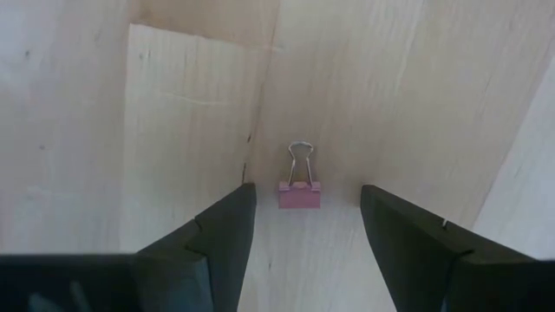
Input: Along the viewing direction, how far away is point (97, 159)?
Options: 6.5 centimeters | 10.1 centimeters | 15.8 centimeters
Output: 10.1 centimeters
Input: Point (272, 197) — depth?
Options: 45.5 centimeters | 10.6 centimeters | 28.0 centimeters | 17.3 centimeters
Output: 10.6 centimeters
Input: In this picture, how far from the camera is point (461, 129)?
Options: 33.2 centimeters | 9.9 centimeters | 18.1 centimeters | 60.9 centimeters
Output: 9.9 centimeters
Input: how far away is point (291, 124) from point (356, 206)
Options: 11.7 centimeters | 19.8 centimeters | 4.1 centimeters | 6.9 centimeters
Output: 4.1 centimeters
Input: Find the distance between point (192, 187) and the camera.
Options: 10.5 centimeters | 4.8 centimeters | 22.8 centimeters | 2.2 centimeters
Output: 10.5 centimeters
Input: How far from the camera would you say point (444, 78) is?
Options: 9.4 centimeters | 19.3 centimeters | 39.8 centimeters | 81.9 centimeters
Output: 9.4 centimeters
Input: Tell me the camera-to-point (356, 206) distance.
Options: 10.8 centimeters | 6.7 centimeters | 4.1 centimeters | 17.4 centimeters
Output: 10.8 centimeters
